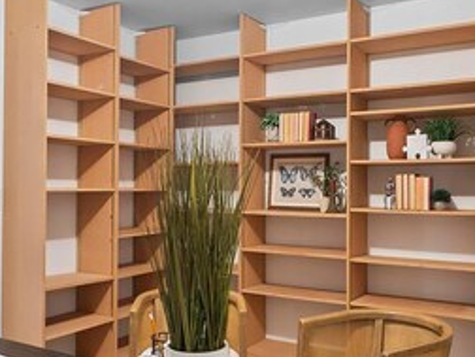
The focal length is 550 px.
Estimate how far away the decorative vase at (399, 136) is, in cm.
346.5
